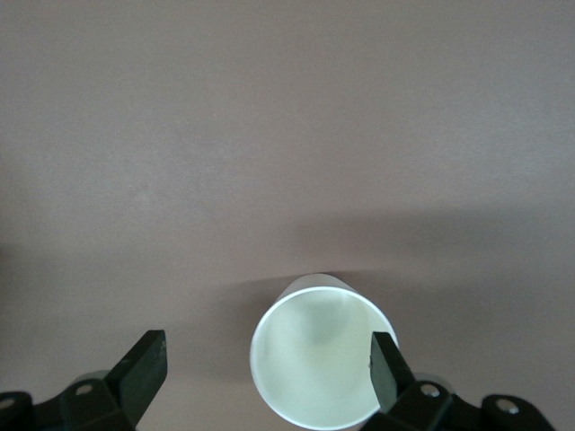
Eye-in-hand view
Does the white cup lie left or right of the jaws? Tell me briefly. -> Should be right.
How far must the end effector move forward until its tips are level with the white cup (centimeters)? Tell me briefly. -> 8.7 centimetres more.
